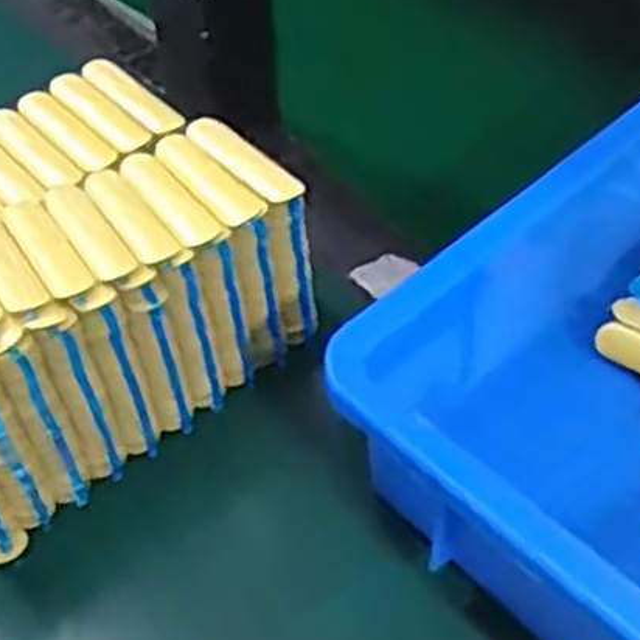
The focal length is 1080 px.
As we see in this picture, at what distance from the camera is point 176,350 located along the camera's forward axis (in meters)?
0.41

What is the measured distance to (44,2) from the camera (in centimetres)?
61.6

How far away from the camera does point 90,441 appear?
0.40m

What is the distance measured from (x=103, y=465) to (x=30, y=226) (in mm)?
94

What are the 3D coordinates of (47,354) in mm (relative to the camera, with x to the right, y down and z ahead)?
(-90, 11, 362)

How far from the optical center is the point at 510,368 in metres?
0.43

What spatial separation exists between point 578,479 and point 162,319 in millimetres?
162

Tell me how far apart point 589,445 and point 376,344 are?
0.351ft

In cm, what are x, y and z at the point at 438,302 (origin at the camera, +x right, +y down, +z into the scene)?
(4.1, -0.7, 37.0)

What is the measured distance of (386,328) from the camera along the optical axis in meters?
0.36

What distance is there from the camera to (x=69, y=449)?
0.40 m

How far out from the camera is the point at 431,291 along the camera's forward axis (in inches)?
14.51

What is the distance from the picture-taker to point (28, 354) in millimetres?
357

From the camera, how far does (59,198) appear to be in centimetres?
40.9

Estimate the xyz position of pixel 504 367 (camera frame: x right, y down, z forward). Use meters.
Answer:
(0.073, 0.018, 0.429)
